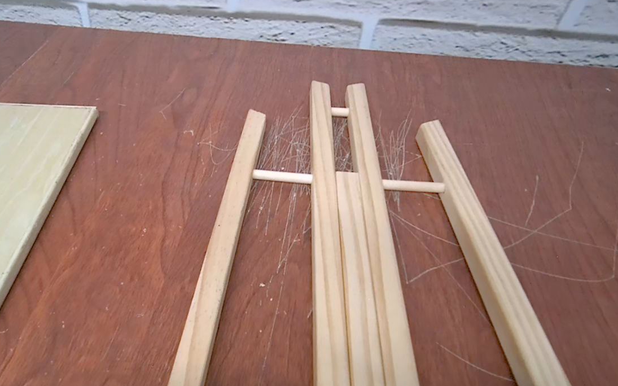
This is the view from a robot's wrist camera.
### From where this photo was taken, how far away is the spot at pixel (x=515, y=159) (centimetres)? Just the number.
31.4

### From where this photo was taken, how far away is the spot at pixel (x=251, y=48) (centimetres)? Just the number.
39.2

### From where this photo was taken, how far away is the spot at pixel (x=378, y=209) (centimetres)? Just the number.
24.5

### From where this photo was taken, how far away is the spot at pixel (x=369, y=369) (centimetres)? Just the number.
17.3

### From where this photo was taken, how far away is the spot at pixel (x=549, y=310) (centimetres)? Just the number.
22.4

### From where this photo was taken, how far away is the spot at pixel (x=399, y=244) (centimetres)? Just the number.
24.0

